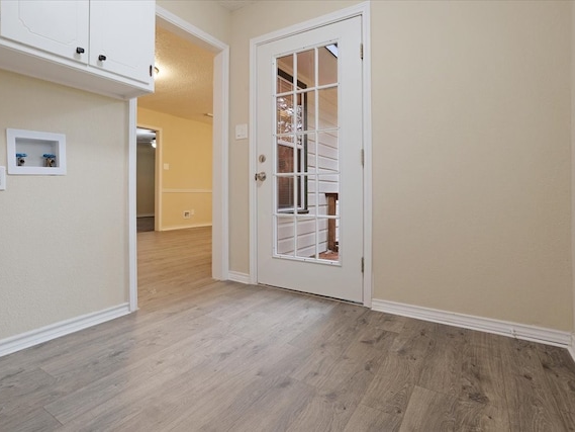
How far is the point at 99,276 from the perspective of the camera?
1.94 meters

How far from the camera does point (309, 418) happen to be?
1.14 meters

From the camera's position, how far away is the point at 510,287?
185cm

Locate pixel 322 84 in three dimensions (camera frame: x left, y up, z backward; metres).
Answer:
(-0.26, 0.97, -2.44)

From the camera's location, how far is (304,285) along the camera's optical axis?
2.55m

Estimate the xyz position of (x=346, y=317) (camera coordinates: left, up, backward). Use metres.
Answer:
(-0.37, -0.64, -2.09)

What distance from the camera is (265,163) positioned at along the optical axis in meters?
2.70

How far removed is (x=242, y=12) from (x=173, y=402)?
2902mm

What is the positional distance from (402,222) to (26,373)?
2101 mm

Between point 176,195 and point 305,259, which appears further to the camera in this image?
point 176,195

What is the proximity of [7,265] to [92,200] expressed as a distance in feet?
1.70

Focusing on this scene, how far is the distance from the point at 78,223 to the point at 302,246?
1.52 m

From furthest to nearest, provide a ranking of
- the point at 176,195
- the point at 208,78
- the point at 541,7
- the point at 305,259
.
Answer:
the point at 176,195, the point at 208,78, the point at 305,259, the point at 541,7

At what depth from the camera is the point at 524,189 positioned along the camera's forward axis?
1.80 m

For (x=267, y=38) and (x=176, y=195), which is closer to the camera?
(x=267, y=38)

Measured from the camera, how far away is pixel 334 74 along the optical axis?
2395 mm

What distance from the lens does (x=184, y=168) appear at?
7.10 metres

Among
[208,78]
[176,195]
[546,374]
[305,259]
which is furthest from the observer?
[176,195]

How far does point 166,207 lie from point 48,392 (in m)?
5.78

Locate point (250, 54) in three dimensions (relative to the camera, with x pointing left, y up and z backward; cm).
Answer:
(32, 136, -275)

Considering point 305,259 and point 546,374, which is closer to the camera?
point 546,374

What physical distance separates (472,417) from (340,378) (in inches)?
18.8

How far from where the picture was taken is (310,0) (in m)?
2.46
